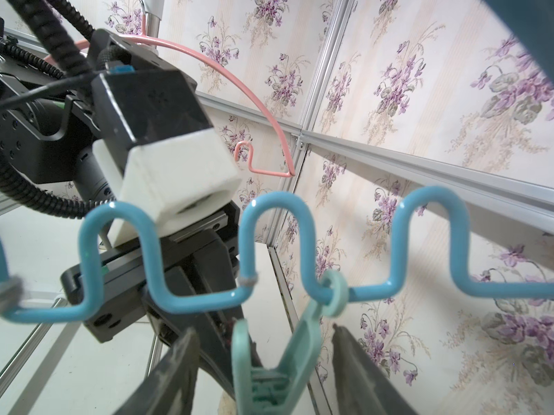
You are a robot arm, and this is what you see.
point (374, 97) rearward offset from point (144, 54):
14.1 in.
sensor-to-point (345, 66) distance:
25.4 in.
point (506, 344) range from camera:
9.5 in.
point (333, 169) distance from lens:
24.2 in.
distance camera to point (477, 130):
12.1 in.
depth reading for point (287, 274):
28.1 in.
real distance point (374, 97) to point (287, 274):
19.2 in.
